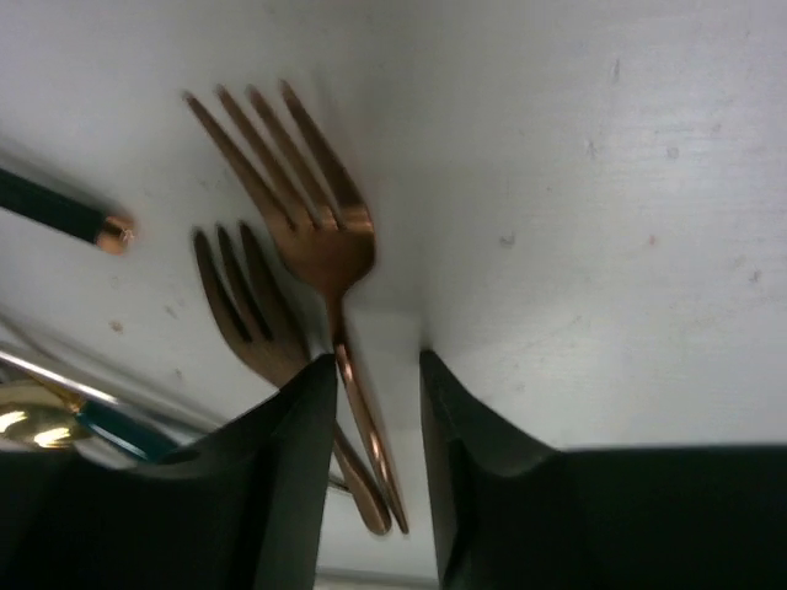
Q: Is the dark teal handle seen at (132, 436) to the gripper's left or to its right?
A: left
